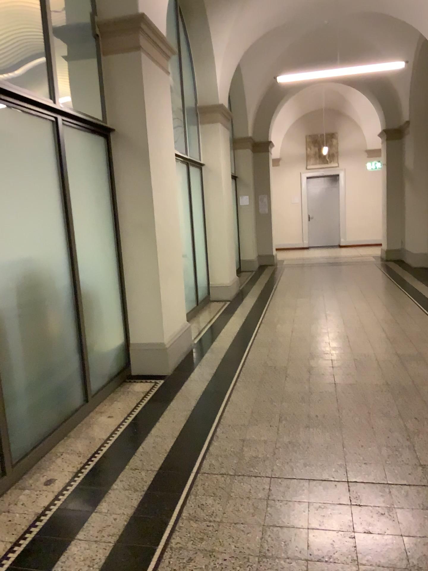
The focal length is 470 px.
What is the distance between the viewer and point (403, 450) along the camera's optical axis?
107 inches

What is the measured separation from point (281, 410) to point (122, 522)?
1440 millimetres

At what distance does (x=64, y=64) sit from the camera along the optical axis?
3.97 meters

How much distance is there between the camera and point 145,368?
426 centimetres

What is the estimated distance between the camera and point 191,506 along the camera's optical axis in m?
2.32

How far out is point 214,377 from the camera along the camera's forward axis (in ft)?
13.4

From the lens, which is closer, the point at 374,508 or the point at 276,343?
the point at 374,508

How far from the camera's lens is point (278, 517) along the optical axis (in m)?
2.20

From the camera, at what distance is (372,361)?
4203mm

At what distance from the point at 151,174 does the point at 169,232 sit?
0.59m

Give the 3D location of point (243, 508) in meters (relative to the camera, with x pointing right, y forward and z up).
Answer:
(0.14, 2.28, -1.10)

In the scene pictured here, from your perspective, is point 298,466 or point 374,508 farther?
point 298,466

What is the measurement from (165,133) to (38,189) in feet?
5.81

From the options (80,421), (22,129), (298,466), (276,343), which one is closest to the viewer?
(298,466)

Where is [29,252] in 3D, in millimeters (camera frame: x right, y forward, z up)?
(-1128, 2910, 166)

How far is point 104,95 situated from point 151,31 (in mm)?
735

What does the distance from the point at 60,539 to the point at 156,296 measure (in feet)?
7.66

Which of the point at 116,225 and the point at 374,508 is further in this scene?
the point at 116,225

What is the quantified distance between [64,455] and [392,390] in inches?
92.7

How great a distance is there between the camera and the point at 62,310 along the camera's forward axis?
3275mm

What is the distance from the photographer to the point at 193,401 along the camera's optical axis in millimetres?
3596

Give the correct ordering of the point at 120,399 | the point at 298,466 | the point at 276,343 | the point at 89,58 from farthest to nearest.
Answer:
the point at 276,343, the point at 89,58, the point at 120,399, the point at 298,466

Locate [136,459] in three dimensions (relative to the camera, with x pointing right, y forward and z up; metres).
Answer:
(-0.45, 2.78, -1.05)
